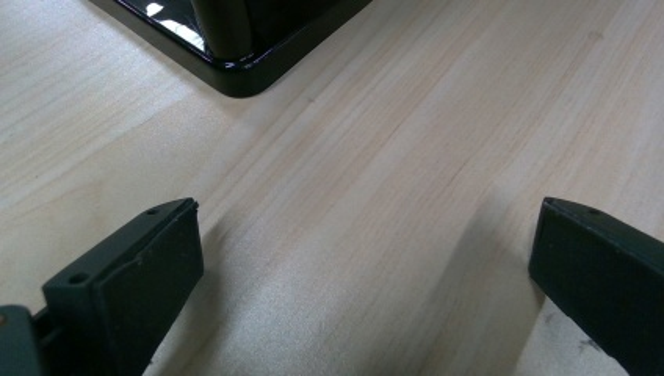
Q: What is the depth value of the spot at pixel (249,220), in centimeters? Number only.
A: 10.4
Q: What is the depth value of the spot at pixel (202,22), in centimeters? Number only.
A: 10.4
Q: the spot at pixel (27,148) further than 24 cm from cam
A: no
Q: What's the distance to the spot at pixel (445,204) from the camera position, in centimeters? Number only.
A: 10.6
Q: So how far away from us is the spot at pixel (492,36) in this picture, in centimeters? Number only.
A: 14.0
Q: How far is the spot at pixel (135,38) from me, looking through this camera, in centimeters? Number only.
A: 13.9
Q: The spot at pixel (121,79) — depth, in centimeters? Number only.
A: 12.9
Q: Give the 3D distance separating the spot at pixel (27,148) and the spot at pixel (202,22). Measure in centimeters. Number only.
A: 7.5
